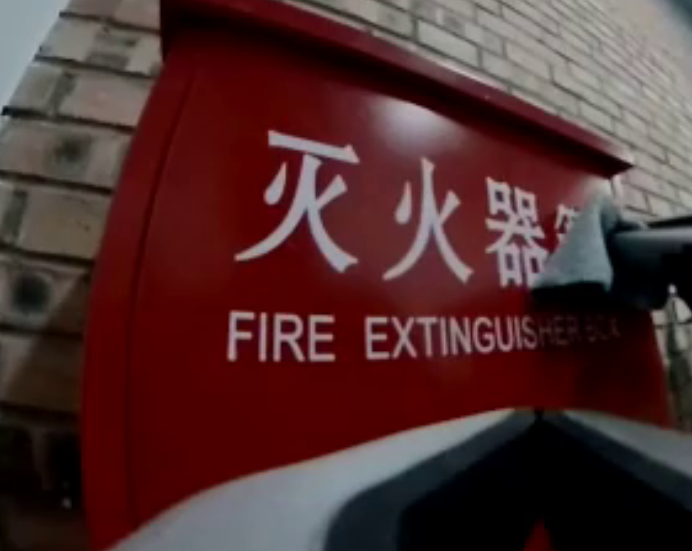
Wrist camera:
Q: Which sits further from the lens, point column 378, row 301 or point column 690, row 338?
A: point column 690, row 338
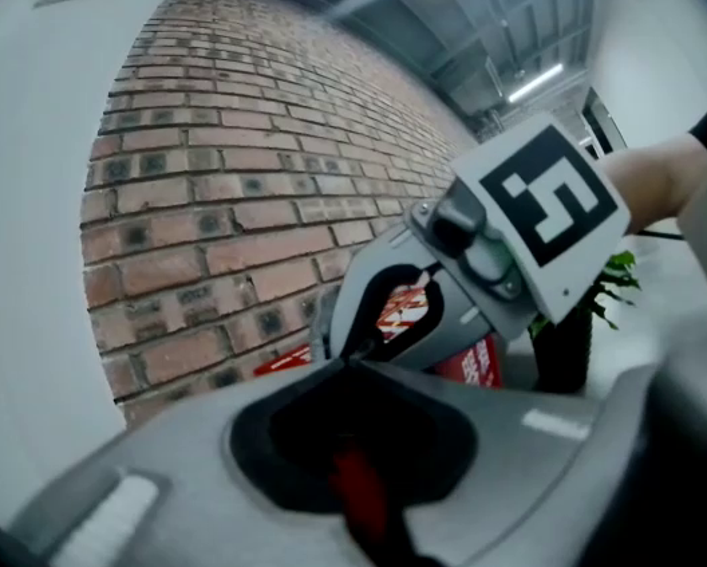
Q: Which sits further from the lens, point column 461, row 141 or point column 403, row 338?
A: point column 461, row 141
